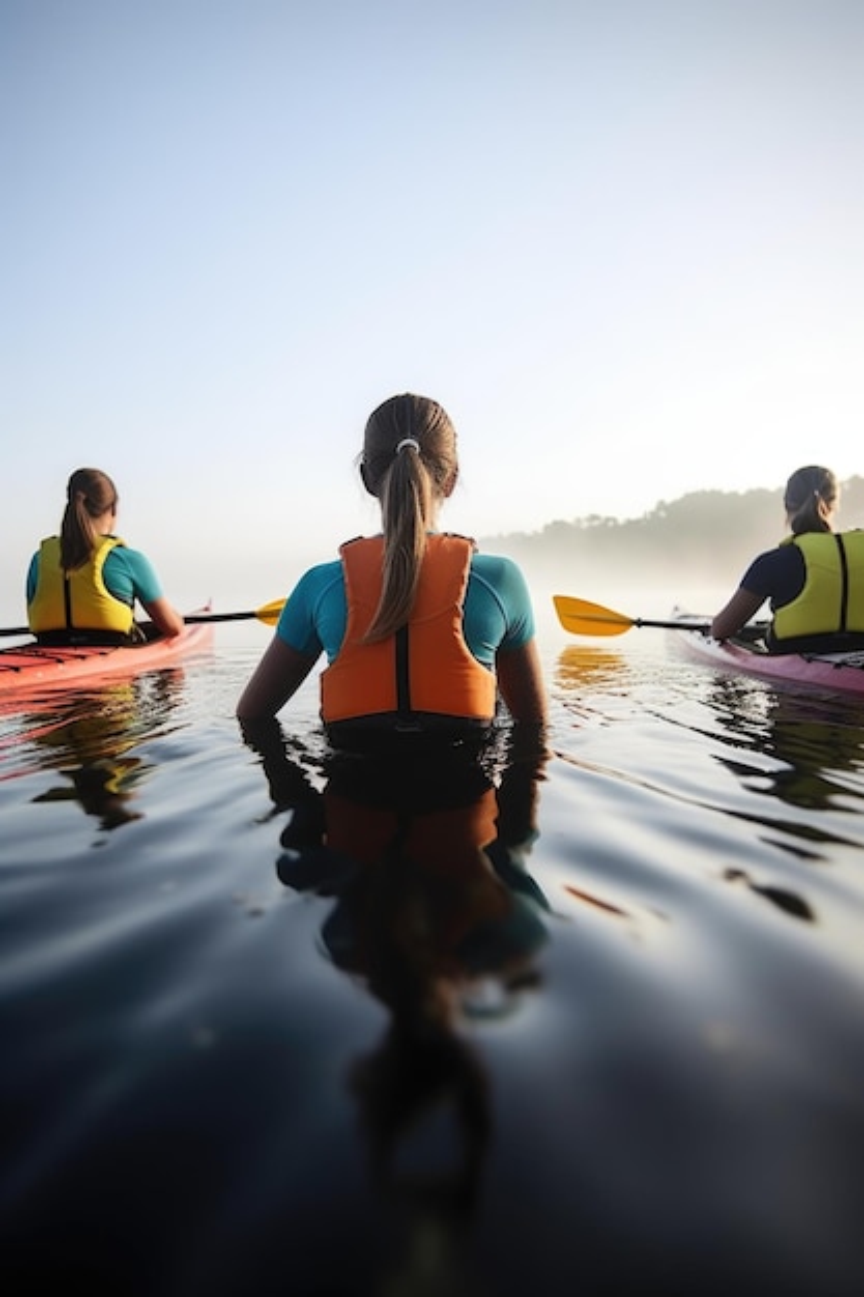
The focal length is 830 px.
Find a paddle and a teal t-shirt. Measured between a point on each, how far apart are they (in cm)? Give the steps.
Paddle: pixel (620, 622), depth ≈ 344.2 cm
Teal t-shirt: pixel (481, 610), depth ≈ 141.3 cm
Gap in the image plane ≈ 70.2 cm
Depth gap = 344.2 − 141.3 = 202.9 cm
Distance = √(gap in the image plane² + depth gap²) = √(70.2² + 202.9²) = 214.7 cm
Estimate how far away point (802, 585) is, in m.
2.600
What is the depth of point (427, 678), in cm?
138.1
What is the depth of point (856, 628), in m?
2.601
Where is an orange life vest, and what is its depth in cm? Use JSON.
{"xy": [413, 651], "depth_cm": 136.8}
